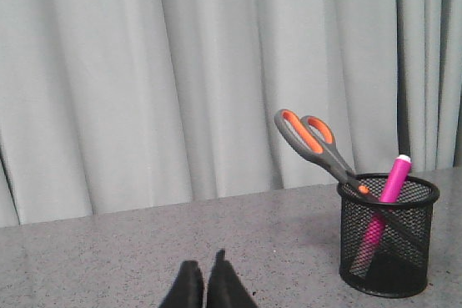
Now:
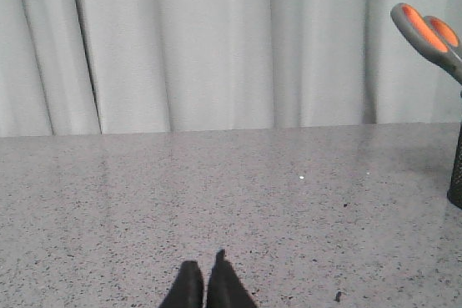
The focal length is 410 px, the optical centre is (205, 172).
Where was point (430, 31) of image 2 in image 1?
[307, 133]
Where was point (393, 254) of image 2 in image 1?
out of view
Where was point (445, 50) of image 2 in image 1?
[321, 151]
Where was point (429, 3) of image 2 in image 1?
[313, 85]
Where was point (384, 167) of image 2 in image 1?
[288, 242]
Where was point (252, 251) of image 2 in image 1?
out of view
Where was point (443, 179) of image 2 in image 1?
[336, 251]
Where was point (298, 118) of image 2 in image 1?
[214, 190]
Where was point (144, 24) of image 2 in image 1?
[57, 118]
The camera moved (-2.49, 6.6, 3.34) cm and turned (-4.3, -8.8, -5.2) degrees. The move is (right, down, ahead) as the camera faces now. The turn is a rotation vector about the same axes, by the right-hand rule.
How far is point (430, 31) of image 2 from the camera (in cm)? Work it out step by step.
Same point in image 1: (307, 133)
Lens distortion: small
Corrected for the turn = (307, 133) rotated by (4.3, 8.8, 5.2) degrees = (383, 112)
Parallax in y = 112 - 31 = 81 px
Pixels from centre = 112 - 172 = -60 px
Depth = (focal length * move down - pixels from centre * move ahead) / parallax = (410 * 6.6 - (-60) * 3.34) / 81 = (2706 - (-200.4)) / 81 = 2906.4 / 81 = 35.9 cm
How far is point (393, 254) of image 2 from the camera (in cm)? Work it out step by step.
Same point in image 1: out of view, so can't triangulate
Depth by eye ≈ 29.4 cm
